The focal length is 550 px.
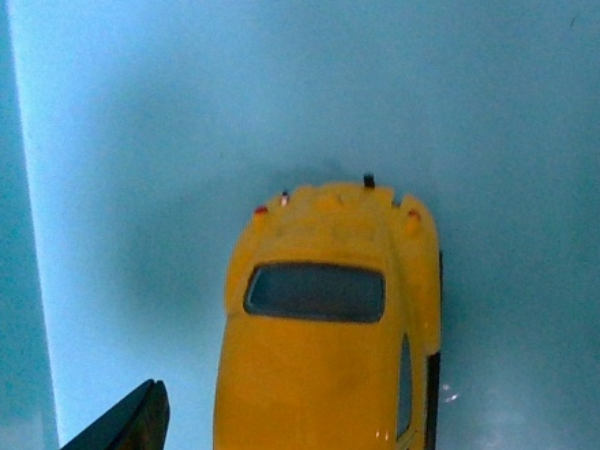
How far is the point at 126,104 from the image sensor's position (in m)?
0.162

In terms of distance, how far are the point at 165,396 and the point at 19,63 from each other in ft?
0.381

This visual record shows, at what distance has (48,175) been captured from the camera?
163 mm

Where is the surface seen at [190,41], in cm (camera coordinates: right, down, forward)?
(-3.0, -5.0, 15.5)

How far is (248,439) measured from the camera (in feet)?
0.299

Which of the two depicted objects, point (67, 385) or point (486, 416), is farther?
point (67, 385)

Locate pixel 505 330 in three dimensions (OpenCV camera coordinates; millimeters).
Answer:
(50, 26, 129)

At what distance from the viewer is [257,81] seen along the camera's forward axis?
0.488ft

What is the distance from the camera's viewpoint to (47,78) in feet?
0.542

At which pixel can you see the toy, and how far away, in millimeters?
(327, 386), 90 millimeters

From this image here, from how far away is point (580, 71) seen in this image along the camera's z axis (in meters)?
0.126

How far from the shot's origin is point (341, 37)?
0.467 feet

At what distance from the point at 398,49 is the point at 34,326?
12.6 centimetres

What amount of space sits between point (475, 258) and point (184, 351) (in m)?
0.084

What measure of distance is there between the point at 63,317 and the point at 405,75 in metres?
0.119

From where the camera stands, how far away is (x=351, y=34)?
0.465 feet

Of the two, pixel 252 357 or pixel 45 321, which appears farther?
pixel 45 321

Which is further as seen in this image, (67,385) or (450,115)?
(67,385)
